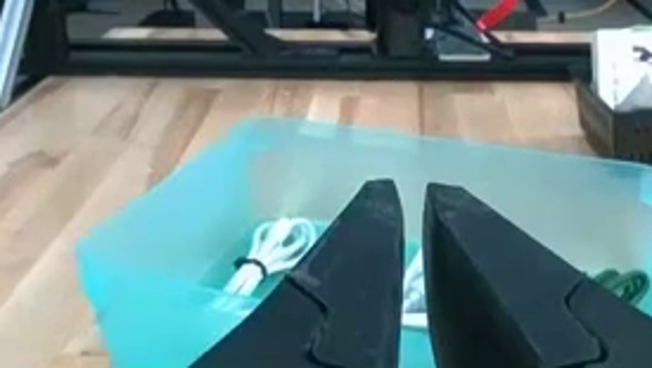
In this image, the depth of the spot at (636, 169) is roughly 16.1 inches.
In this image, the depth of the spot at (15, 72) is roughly 29.9 inches.
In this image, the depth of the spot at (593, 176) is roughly 16.6 inches.
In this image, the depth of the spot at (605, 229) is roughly 16.9 inches.
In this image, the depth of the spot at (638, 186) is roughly 16.2 inches.
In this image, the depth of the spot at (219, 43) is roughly 32.0 inches.
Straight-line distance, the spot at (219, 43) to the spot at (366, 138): 15.2 inches.
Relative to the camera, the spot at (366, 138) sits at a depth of 18.6 inches.
